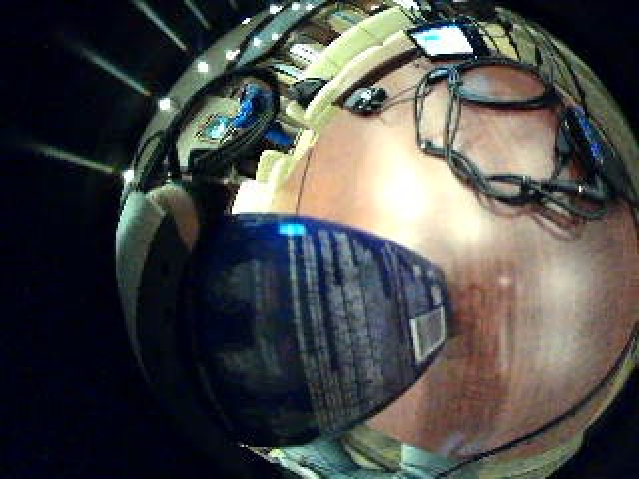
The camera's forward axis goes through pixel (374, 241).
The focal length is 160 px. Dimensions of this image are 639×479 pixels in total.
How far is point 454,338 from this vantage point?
11.1 cm
